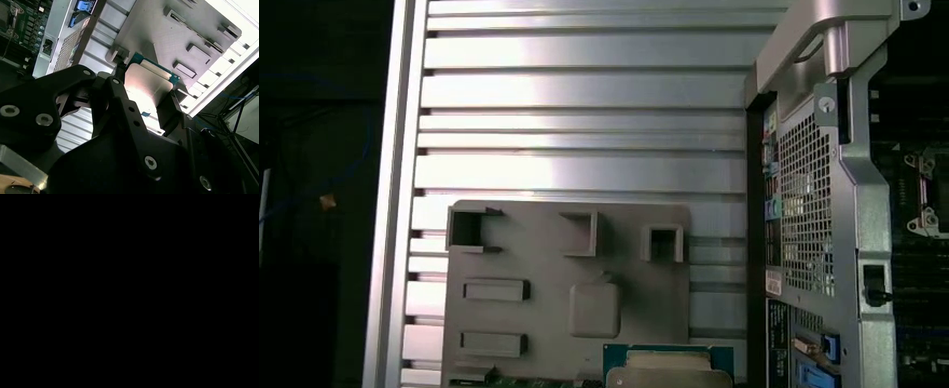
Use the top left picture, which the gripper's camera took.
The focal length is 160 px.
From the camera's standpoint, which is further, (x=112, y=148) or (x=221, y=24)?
(x=221, y=24)

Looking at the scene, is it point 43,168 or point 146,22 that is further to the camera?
point 146,22

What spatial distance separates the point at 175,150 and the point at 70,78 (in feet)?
0.24

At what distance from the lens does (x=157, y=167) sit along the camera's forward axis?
6.7 cm

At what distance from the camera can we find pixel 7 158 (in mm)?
61

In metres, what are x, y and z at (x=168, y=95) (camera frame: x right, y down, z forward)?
(0.038, -0.001, 0.157)

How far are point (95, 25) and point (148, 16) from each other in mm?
107

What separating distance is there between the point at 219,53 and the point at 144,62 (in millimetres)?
252

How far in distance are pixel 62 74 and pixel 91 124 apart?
1.448ft

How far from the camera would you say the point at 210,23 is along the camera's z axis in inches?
12.57

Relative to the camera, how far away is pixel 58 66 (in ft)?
0.84

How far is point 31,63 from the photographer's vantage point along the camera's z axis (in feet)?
1.17

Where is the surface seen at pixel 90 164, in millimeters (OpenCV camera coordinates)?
(-15, 26, 63)

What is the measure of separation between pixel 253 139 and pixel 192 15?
170.6 cm

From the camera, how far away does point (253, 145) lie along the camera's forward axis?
1609 millimetres

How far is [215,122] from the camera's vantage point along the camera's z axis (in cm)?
143.5

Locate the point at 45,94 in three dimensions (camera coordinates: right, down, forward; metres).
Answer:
(-0.042, -0.001, 0.080)

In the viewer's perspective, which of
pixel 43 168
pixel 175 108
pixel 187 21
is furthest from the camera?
pixel 187 21

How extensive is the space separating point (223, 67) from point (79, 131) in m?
0.46

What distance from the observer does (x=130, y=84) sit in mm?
154

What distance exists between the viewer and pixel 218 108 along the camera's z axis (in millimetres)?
1437

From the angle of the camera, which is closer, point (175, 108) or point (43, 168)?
point (43, 168)

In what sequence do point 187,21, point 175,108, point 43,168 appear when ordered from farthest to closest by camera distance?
point 187,21
point 175,108
point 43,168
